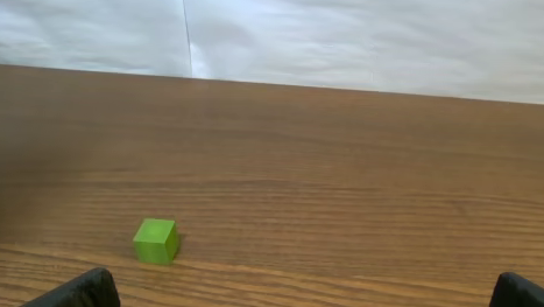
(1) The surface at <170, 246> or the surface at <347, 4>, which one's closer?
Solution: Between the surface at <347, 4> and the surface at <170, 246>, the one that comes first in depth is the surface at <170, 246>.
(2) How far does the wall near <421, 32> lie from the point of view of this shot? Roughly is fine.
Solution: In camera coordinates, the wall near <421, 32> has a depth of 23 inches.
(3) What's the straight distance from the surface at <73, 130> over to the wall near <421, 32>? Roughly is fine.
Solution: Measured in 3D, the distance from the surface at <73, 130> to the wall near <421, 32> is 20 inches.
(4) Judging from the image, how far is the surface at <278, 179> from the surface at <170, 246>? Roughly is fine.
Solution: From the surface at <278, 179> to the surface at <170, 246> it is 6 inches.
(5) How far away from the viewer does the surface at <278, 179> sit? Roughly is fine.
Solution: Relative to the camera, the surface at <278, 179> sits at a depth of 17 inches.
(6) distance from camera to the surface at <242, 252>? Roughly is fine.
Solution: The distance between the camera and the surface at <242, 252> comes out to 13 inches.
